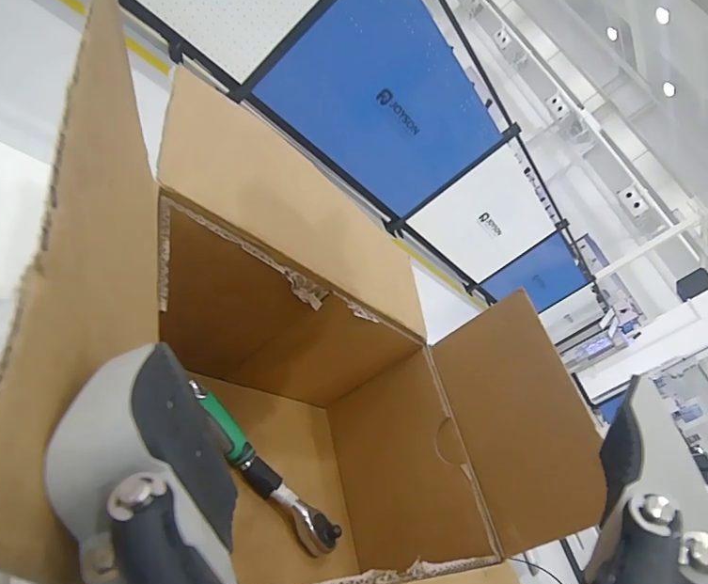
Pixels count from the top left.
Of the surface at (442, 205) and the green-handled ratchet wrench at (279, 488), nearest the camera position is the green-handled ratchet wrench at (279, 488).
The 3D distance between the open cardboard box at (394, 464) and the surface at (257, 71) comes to 7.9 feet.
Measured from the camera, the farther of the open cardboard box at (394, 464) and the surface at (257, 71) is the surface at (257, 71).
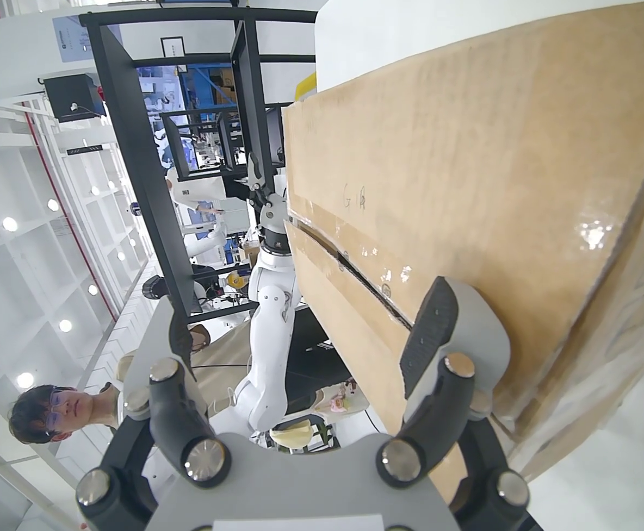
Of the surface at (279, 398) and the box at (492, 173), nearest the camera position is the box at (492, 173).
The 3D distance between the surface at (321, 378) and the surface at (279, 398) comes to 1.2 feet.
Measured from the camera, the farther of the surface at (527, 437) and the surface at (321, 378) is the surface at (321, 378).
